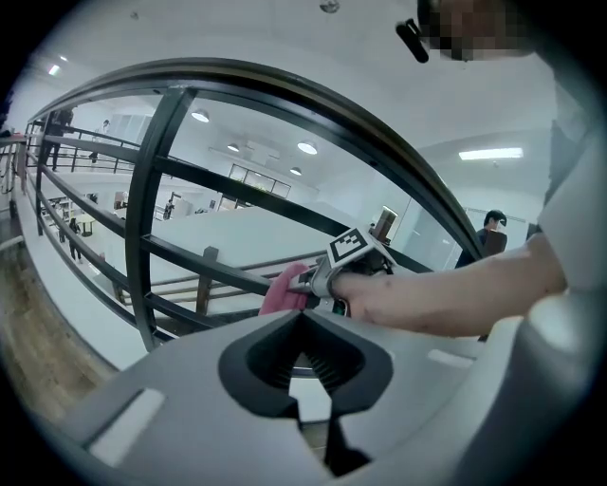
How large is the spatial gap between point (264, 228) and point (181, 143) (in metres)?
5.404

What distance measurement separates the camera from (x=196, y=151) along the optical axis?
14.838ft

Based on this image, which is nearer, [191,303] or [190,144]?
[191,303]

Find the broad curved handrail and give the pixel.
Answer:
(285, 96)

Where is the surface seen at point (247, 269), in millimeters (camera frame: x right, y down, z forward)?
(-666, 317, 1708)

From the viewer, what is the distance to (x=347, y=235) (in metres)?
0.242

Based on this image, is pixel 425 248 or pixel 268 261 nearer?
pixel 268 261

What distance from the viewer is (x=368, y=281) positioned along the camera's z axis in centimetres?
18.9

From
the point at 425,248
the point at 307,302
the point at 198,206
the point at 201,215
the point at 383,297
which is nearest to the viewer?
the point at 383,297

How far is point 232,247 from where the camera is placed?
1.654 m

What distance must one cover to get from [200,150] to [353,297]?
7376 millimetres

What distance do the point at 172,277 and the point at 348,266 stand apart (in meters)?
2.441

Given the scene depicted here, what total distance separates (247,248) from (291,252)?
0.543 metres

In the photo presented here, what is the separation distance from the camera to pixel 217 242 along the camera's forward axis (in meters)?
1.623

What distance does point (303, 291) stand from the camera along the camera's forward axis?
0.948 ft

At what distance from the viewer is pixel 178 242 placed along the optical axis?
1.564m

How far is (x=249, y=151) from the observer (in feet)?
16.962

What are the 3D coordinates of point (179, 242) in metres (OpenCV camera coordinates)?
(-1.592, -0.014, 1.566)
